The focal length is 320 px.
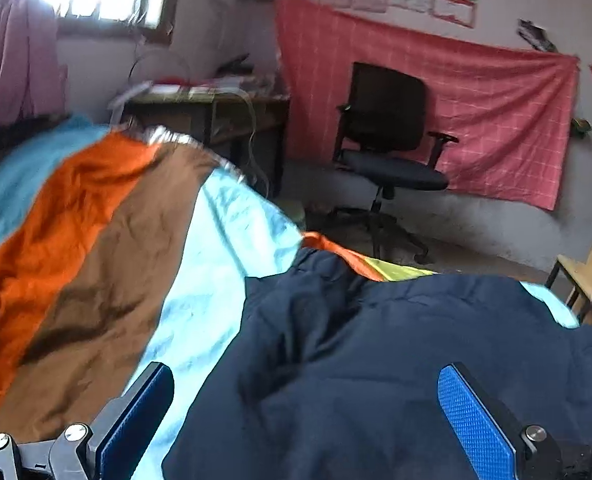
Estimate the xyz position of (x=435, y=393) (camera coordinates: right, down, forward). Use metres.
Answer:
(0.104, 0.112, 0.197)

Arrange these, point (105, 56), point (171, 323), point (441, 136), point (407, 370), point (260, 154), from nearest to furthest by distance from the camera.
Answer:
point (407, 370)
point (171, 323)
point (105, 56)
point (441, 136)
point (260, 154)

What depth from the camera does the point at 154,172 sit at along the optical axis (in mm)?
627

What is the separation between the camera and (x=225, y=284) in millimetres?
420

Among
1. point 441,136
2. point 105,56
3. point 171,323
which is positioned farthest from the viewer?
point 441,136

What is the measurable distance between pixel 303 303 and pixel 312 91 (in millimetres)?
1667

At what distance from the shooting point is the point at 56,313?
331 mm

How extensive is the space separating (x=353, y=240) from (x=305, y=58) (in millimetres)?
1097

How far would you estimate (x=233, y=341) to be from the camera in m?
0.255

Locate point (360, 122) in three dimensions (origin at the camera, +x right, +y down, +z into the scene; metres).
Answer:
(0.332, -0.627, 1.551)

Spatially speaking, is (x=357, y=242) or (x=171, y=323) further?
(x=357, y=242)

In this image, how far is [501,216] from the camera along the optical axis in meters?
1.768

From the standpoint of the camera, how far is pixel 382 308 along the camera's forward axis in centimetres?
27.3

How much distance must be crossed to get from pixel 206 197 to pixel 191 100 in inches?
17.51

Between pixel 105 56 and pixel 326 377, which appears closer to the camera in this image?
pixel 326 377

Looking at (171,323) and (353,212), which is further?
(353,212)

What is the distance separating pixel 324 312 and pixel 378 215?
4.643 ft

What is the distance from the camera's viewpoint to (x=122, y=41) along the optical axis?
0.781 m

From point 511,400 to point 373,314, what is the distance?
0.144 metres

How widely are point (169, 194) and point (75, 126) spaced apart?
14.34 inches

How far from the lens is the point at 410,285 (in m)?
0.305

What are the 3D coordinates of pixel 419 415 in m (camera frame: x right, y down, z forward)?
(0.089, 0.124, 0.187)

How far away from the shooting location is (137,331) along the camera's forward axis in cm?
36.4
